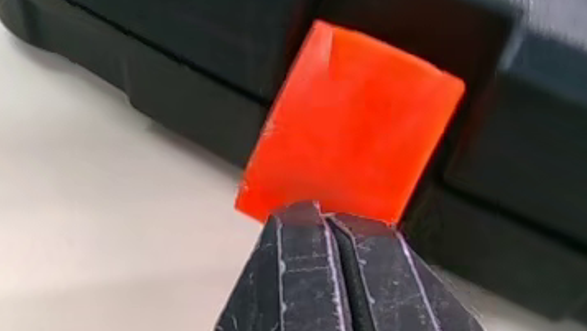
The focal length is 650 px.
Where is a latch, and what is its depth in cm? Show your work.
Location: (355, 127)
Endpoints: (271, 107), (418, 177)
Span in the image = √((418 - 271)² + (177 - 107)²) = 163 px
Actual span ≈ 2.6 cm
Depth = focal length × actual span / span in the image = 650 × 2.6 / 163 = 10.4 cm
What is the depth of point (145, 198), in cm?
15.0
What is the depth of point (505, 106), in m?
0.113
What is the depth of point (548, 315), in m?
0.139
